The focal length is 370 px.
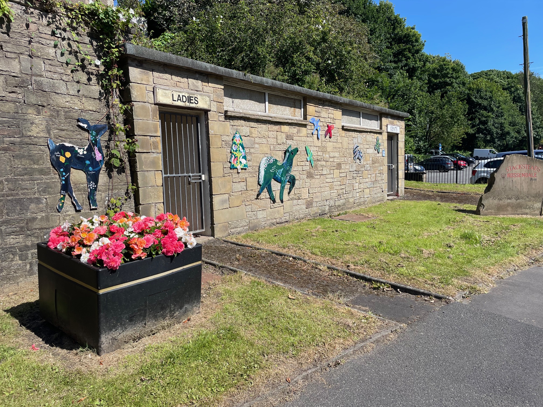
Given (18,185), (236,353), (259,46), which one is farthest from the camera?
(259,46)

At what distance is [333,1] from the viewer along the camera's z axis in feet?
103

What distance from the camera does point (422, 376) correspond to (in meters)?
3.10

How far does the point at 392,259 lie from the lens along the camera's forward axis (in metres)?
6.25

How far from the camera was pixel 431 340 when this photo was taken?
3697mm

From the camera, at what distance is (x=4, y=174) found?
497cm

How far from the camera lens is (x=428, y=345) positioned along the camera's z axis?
3.60 meters

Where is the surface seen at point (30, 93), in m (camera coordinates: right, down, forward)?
(-3.35, -1.54, 5.18)

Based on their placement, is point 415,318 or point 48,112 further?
point 48,112

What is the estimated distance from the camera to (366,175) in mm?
13258

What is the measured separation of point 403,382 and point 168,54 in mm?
6133

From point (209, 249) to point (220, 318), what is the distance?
3.19m

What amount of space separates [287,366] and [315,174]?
7.91 meters

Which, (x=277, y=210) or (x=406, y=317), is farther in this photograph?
(x=277, y=210)

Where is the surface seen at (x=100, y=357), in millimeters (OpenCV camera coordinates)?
(-1506, 1364, 3285)

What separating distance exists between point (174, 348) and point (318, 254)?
3718 mm

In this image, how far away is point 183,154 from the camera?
7.45 m

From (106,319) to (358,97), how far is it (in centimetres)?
1911

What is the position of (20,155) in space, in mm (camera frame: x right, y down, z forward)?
(-3439, -661, 5090)

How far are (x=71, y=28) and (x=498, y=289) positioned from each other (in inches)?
286

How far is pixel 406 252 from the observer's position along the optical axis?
666cm

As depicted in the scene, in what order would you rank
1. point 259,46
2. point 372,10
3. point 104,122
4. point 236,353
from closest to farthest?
1. point 236,353
2. point 104,122
3. point 259,46
4. point 372,10
